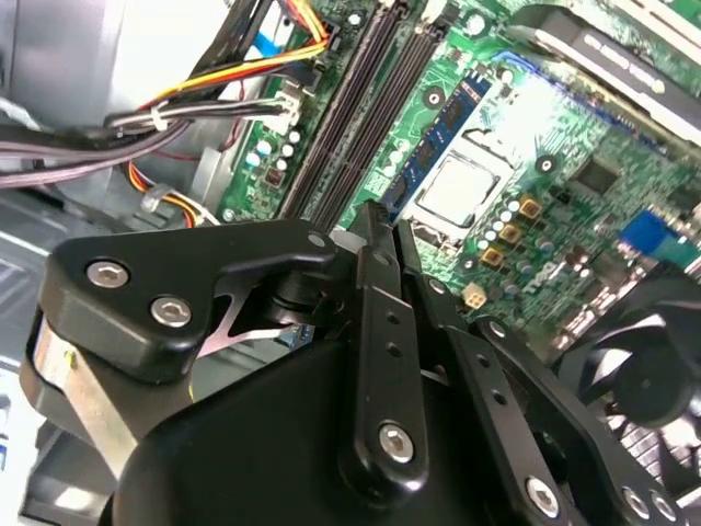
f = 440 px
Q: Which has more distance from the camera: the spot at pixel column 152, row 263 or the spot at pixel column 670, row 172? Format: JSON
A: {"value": "spot at pixel column 670, row 172"}
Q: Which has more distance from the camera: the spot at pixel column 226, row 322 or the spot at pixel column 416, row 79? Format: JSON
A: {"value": "spot at pixel column 416, row 79"}
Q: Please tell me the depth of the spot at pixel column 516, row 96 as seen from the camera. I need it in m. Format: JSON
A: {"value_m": 0.226}
